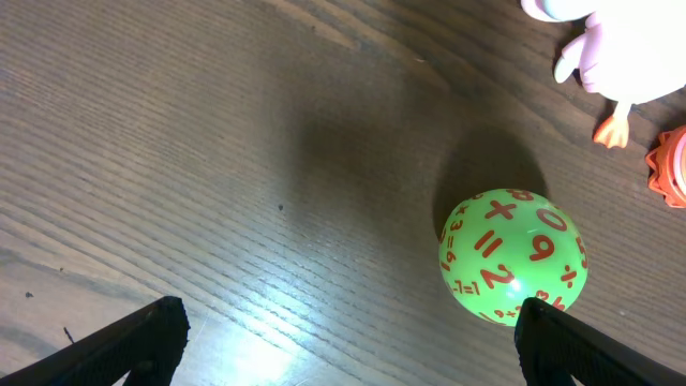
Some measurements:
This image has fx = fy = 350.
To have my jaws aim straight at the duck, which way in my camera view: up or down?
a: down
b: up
b

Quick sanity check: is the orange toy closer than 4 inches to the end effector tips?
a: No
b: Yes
a

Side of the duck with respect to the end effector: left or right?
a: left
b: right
b

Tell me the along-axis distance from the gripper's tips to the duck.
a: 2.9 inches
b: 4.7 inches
b

